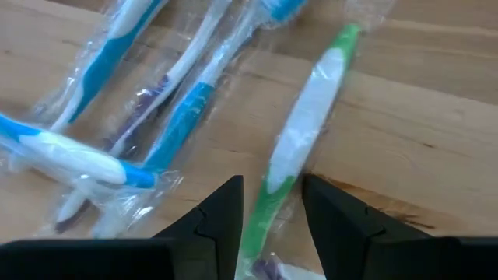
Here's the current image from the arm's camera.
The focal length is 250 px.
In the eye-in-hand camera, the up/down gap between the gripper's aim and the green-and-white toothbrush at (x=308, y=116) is 30 mm up.
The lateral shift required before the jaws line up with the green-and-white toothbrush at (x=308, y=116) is 11 mm right.
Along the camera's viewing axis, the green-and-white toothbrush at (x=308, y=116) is 98 mm out.
